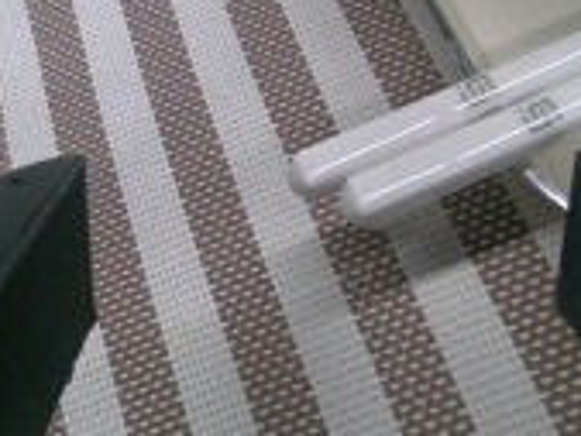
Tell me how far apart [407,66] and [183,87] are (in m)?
0.047

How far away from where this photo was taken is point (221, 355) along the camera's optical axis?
0.446 feet

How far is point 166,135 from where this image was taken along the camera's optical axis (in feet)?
0.507

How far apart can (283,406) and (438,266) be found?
3.6 centimetres

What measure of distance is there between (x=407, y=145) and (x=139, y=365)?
0.211 ft

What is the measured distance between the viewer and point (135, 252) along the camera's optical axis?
0.482 ft

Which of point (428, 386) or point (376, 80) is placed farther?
point (376, 80)

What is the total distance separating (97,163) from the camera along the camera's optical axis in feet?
0.512

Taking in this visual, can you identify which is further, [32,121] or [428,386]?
[32,121]

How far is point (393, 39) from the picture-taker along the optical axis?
0.494 ft

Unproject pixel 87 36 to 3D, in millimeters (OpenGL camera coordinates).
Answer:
(-47, 42, -169)

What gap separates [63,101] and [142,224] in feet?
0.124

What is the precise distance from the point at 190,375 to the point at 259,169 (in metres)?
0.041

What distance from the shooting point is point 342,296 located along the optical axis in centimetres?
13.5

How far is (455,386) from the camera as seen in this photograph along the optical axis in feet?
0.412

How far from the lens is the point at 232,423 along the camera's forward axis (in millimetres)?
131

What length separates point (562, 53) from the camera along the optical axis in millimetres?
114

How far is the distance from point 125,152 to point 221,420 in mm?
59

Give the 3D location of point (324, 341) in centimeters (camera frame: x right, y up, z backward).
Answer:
(0.6, -2.1, -13.3)

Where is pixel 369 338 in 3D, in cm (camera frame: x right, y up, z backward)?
(1.3, -2.0, -13.1)
